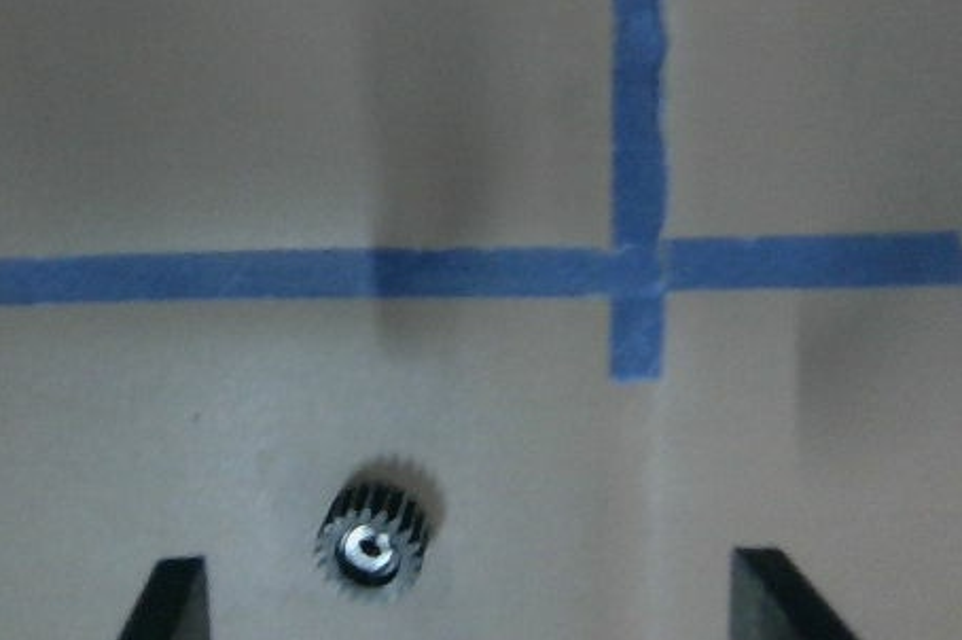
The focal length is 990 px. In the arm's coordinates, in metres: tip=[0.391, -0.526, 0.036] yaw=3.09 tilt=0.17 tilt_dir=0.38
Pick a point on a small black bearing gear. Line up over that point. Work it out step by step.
Small black bearing gear: at (376, 535)
Where the gripper would land: (481, 483)
Error right in the image ~ -0.021 m
Error up in the image ~ -0.009 m
Image right, in the arm's axes = (cos(yaw), sin(yaw)) = (cos(3.09), sin(3.09)) = (-0.999, 0.052)
Image up, in the arm's axes = (-sin(yaw), cos(yaw)) = (-0.052, -0.999)
Move = error right * image right + error up * image up = -0.021 * (-0.999, 0.052) + (-0.009) * (-0.052, -0.999) = (0.021, 0.008) m
Goal = tip + move = (0.391, -0.526) + (0.021, 0.008) = (0.412, -0.518) m
Distance to move = sqrt(0.021**2 + 0.008**2) = 0.022 m
Already lined up (within 0.02 m)? 0.022 >= 0.02, so no
